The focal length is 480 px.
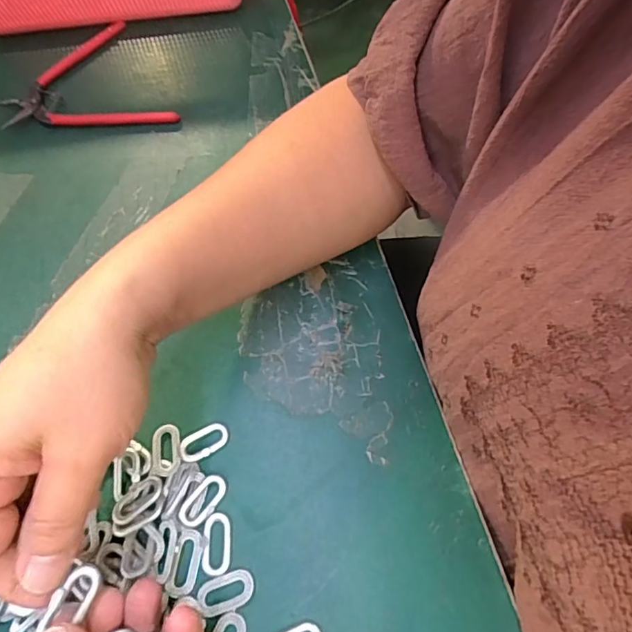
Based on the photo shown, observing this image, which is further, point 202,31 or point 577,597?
point 202,31

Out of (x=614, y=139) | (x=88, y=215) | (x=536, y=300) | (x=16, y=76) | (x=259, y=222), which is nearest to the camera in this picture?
(x=614, y=139)

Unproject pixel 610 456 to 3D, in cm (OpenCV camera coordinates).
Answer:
(10.2, 4.7, 17.1)

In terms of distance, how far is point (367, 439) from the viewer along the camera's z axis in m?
0.28

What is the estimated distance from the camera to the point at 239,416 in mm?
284

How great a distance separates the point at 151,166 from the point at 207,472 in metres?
0.23

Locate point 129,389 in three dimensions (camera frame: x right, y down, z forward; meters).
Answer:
(-0.074, 0.027, 0.200)

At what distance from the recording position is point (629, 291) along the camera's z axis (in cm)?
15.5

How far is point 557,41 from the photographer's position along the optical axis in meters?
0.16

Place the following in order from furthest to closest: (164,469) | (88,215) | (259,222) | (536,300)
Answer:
(88,215), (164,469), (259,222), (536,300)

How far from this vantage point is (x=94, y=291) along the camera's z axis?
200 mm

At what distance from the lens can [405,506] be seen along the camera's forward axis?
0.857 ft

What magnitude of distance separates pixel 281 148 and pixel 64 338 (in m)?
0.14

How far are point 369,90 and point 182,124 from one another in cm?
19.1

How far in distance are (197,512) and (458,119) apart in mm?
240

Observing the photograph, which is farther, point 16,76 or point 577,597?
point 16,76

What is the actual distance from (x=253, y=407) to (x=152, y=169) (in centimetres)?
19.9

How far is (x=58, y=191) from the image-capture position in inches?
13.91

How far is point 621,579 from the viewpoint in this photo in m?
0.17

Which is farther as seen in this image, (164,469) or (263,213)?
(164,469)

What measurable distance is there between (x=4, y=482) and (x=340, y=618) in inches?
6.17

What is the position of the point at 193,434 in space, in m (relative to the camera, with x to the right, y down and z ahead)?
(-0.066, 0.061, 0.278)

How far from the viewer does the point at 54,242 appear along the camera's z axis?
0.34 m
